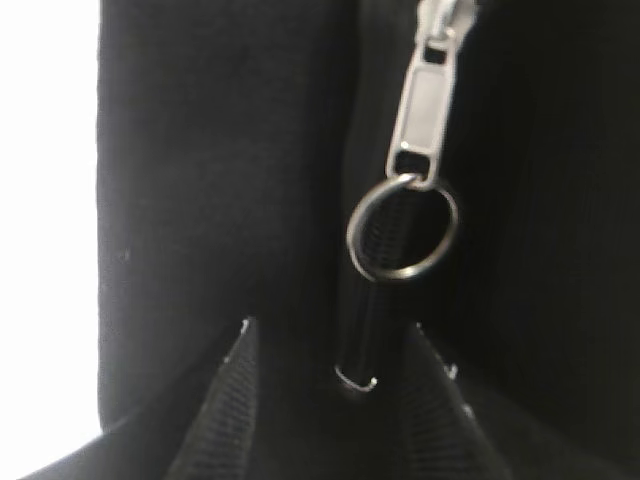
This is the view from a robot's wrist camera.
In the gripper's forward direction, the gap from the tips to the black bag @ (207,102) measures 1.2 in.
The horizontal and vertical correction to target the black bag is 1.3 in to the left and 2.2 in up.
